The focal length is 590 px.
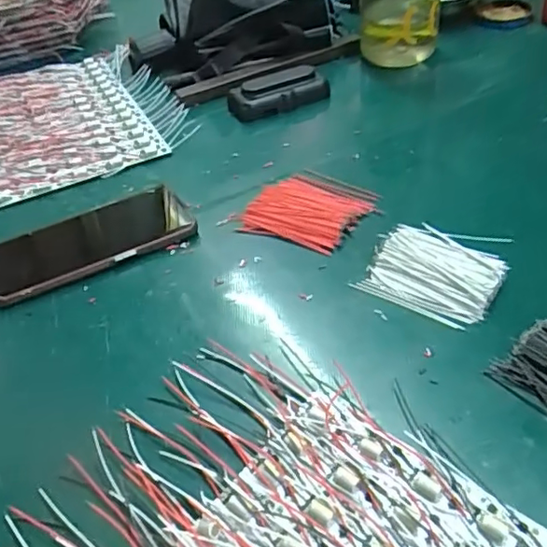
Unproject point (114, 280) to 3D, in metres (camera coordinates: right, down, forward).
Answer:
(-0.123, 0.005, 0.452)

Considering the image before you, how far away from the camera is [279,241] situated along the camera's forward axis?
0.463 metres

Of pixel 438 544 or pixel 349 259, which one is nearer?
pixel 438 544

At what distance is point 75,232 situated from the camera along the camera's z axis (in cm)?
48.2

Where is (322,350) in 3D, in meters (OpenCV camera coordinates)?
(0.031, 0.049, 0.375)

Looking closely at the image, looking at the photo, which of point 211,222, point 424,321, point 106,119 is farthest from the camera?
point 106,119

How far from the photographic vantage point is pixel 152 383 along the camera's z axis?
37.3 cm

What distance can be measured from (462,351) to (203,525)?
18.8 centimetres

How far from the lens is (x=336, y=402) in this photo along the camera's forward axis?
339 millimetres

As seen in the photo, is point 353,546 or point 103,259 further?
point 103,259

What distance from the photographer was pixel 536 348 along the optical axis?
1.163ft

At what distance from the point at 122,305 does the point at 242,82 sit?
31.6 cm

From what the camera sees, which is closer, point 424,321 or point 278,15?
point 424,321

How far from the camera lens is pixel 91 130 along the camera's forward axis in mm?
609

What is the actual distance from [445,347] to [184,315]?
180 millimetres

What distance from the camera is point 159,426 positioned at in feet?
1.126

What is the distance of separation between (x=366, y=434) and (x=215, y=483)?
0.087 meters

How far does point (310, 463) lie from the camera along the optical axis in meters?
0.318

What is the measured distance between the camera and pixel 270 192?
0.501 metres

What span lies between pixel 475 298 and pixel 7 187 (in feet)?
1.405

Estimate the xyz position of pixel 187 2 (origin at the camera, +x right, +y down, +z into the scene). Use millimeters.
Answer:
(-103, -323, 697)

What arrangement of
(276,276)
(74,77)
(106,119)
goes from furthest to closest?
(74,77), (106,119), (276,276)

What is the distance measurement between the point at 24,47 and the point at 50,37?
3.6cm
